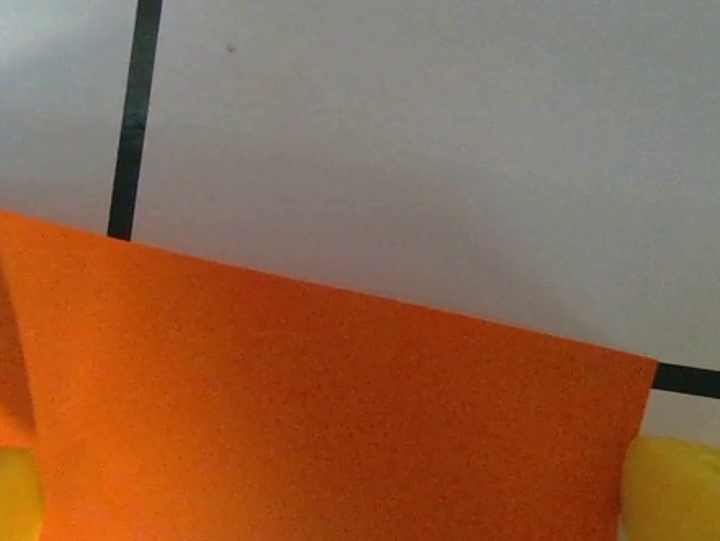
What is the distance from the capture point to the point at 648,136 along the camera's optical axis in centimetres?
9.6

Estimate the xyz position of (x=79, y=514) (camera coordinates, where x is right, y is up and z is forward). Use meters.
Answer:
(-0.044, -0.038, 0.100)

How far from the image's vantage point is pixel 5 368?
99 mm

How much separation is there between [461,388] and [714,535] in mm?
35

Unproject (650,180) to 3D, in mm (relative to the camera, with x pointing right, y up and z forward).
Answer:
(42, 13, 96)

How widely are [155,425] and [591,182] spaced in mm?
75

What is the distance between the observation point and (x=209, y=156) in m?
0.097

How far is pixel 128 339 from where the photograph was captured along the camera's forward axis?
98mm

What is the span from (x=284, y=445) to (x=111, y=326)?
3.3cm

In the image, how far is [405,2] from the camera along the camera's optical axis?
0.312 feet

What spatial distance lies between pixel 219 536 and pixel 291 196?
0.054m

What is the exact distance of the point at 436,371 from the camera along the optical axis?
98mm

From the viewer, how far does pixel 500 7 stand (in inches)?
3.74

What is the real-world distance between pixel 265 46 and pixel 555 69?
0.142ft

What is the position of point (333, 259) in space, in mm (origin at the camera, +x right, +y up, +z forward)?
(-4, 2, 98)

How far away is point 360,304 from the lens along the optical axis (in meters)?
0.098

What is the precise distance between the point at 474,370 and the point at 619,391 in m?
0.021

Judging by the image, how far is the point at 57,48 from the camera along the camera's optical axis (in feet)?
0.317
